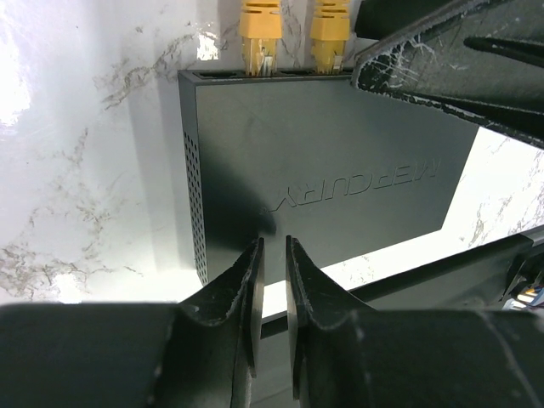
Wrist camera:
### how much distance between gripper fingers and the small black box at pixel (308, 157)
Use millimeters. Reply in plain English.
Straight-line range from the fingertips to the small black box: 42 millimetres.

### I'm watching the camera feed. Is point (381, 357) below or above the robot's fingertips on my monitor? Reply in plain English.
In the photo, point (381, 357) is below the robot's fingertips.

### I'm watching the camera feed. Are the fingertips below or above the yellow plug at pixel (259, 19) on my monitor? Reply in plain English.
In the picture, the fingertips are below the yellow plug at pixel (259, 19).

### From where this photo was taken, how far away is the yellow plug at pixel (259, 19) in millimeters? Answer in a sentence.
By my estimate, the yellow plug at pixel (259, 19) is 114 millimetres from the camera.

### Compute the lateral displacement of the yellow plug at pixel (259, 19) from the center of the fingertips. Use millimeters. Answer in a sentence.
Relative to the jaws, the side-to-side position of the yellow plug at pixel (259, 19) is 4 millimetres left.

